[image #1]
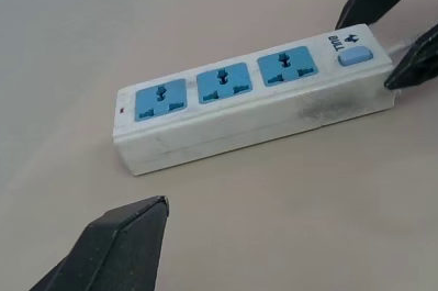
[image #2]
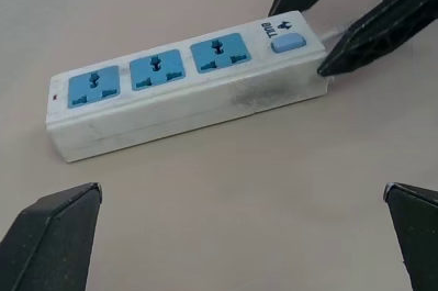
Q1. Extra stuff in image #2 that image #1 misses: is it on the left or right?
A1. Right

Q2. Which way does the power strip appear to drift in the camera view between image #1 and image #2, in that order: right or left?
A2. Left

